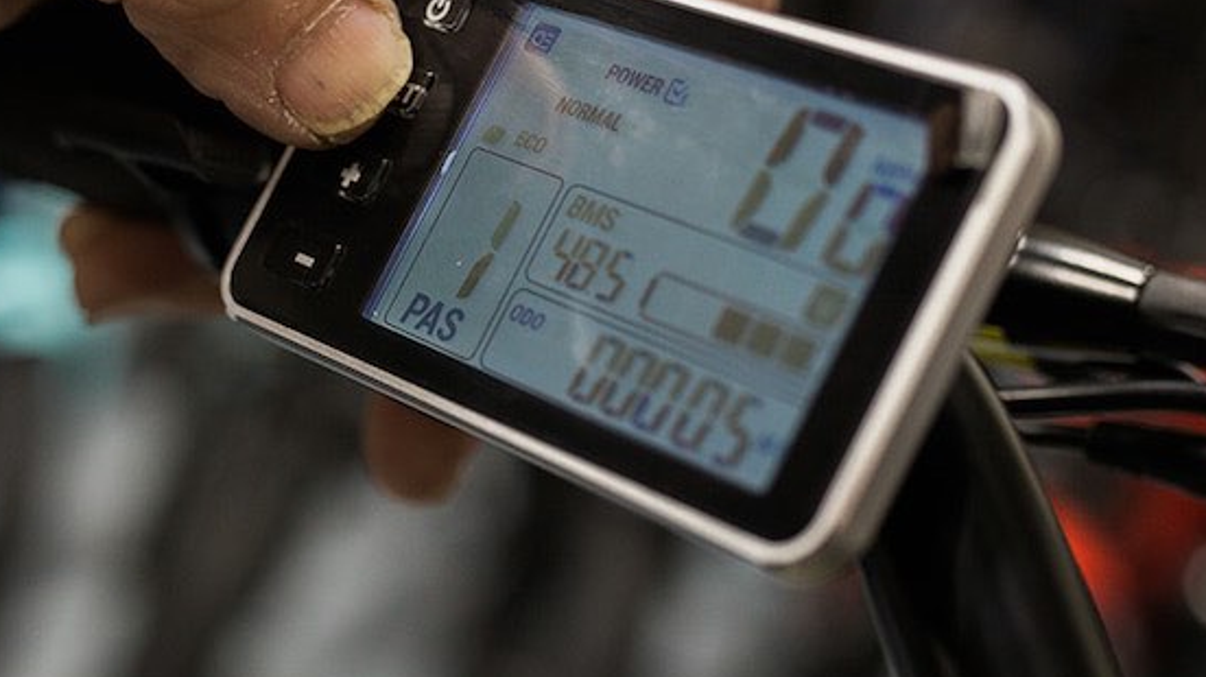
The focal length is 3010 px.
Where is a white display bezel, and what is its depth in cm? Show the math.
Pixel: (905, 370)
Endpoints: (228, 298), (999, 282)
Span in the image = √((999 − 228)² + (298 − 282)²) = 771 px
Physical span ≈ 8.2 cm
Depth = focal length × physical span ÷ span in the image = 3010 × 8.2 ÷ 771 = 32.0 cm
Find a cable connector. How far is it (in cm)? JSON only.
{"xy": [1124, 306], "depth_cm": 35.3}
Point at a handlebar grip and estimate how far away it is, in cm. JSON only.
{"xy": [25, 112], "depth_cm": 40.0}
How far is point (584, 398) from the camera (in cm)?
34.4
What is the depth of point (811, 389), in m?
0.325
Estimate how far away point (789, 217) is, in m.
0.334
